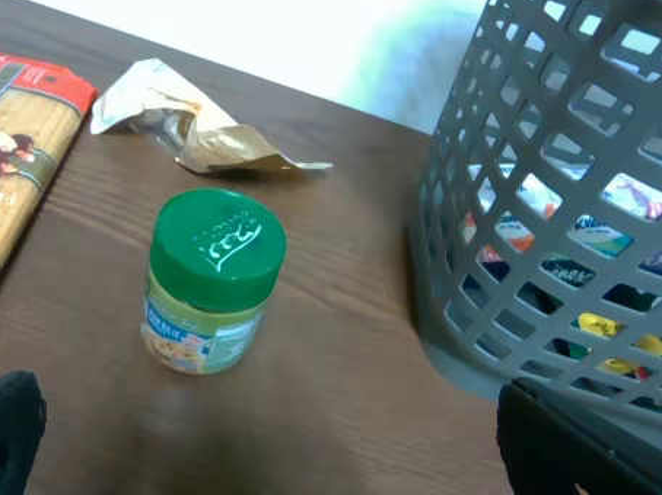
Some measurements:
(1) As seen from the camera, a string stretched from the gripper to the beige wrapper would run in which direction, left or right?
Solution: left
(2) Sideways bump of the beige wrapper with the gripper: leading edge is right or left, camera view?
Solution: left
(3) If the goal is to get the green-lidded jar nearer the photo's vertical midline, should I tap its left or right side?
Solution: left
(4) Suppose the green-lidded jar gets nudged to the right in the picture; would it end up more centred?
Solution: yes
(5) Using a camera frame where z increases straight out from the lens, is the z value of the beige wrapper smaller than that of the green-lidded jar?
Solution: no
